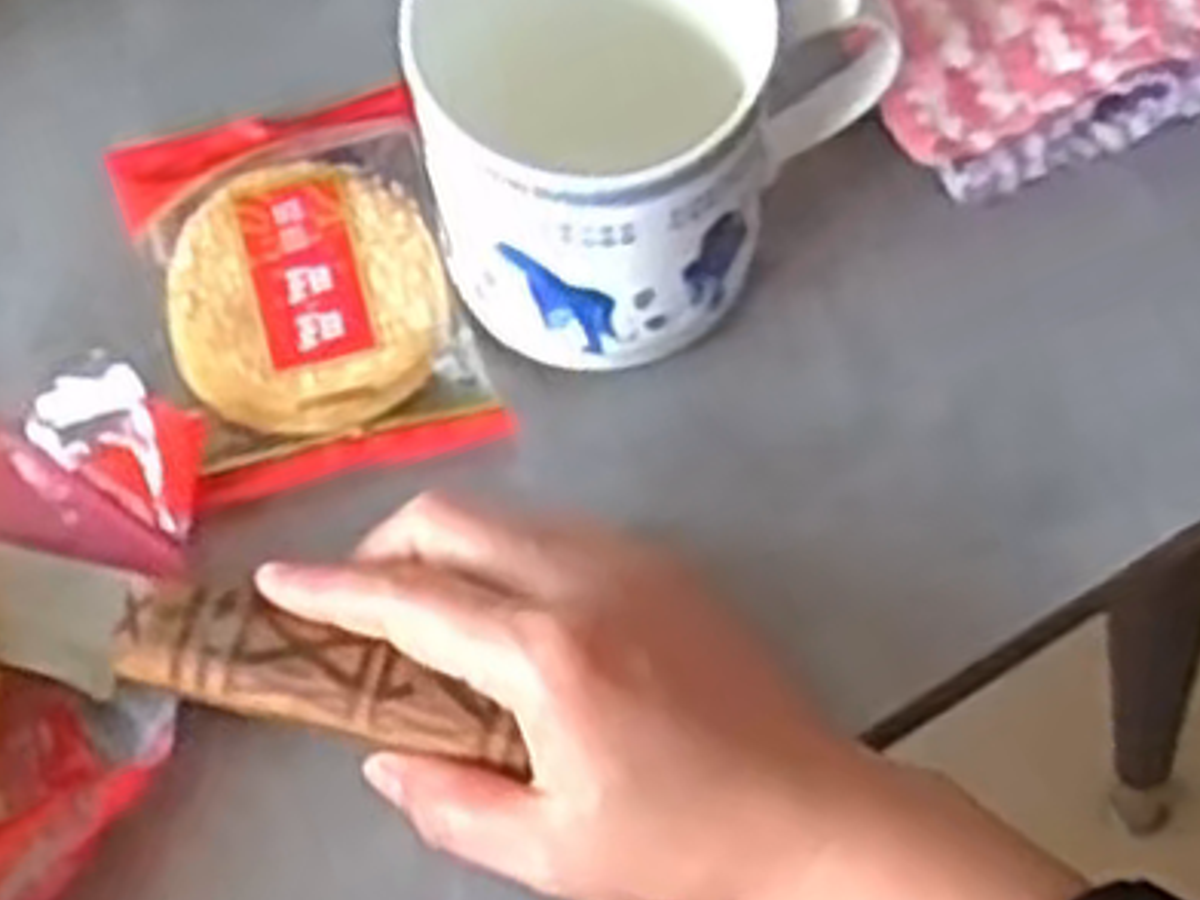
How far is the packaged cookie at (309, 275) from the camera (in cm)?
53.4
